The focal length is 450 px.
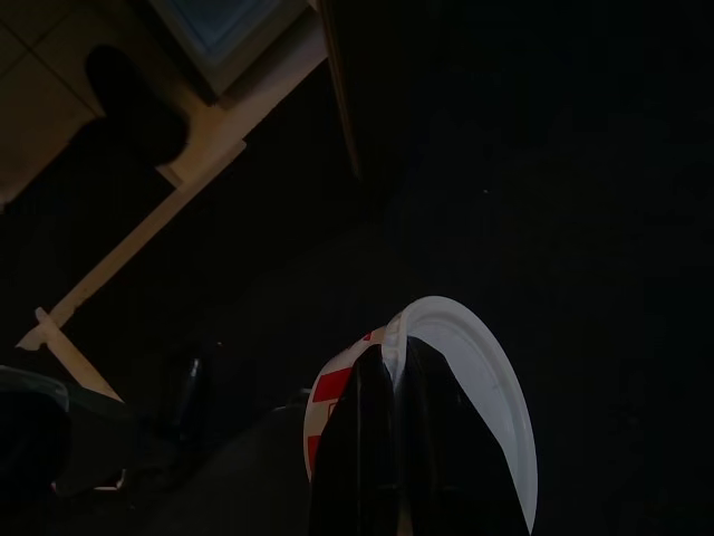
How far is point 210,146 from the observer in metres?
0.593

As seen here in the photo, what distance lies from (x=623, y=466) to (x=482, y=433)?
0.491m

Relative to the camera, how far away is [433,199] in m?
0.535

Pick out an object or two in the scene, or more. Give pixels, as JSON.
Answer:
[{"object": "white cup", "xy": [469, 390]}]

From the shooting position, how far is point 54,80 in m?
0.614

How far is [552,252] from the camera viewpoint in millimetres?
507

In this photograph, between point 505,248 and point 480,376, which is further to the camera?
point 505,248

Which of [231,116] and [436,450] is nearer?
[436,450]

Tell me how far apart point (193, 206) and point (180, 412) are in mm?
255

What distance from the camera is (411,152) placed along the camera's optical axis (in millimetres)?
548

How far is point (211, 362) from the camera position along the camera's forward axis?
550 mm

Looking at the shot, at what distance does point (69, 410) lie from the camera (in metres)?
0.321

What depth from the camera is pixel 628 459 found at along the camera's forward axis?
0.459m

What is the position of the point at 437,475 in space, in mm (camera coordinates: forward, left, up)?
(66, -12, -31)

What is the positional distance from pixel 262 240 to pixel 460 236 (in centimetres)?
24.0

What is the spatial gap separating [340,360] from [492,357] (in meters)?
0.057

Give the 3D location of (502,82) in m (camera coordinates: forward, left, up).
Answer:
(0.552, -0.180, 0.221)
